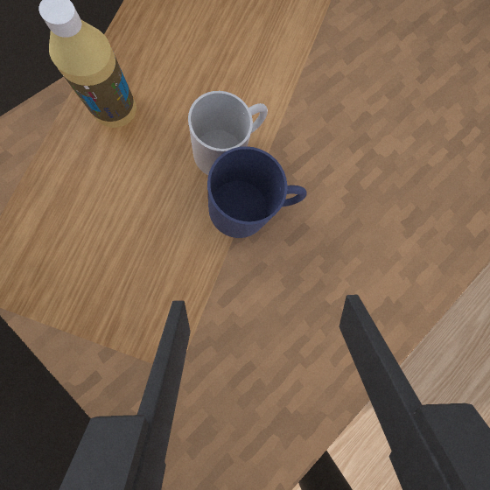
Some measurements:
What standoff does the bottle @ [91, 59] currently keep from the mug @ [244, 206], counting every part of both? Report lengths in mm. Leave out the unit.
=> 156
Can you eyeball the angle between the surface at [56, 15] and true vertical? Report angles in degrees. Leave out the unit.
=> 90
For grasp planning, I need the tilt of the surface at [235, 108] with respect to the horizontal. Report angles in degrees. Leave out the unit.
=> 90
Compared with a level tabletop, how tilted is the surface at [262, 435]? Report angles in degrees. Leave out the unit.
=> 0
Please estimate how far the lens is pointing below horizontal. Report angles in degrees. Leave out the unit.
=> 80
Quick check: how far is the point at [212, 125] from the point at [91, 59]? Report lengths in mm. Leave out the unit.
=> 153
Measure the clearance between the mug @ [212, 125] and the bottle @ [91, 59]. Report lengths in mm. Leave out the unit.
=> 94
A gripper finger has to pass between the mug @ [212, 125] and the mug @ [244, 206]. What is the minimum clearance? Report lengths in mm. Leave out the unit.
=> 7
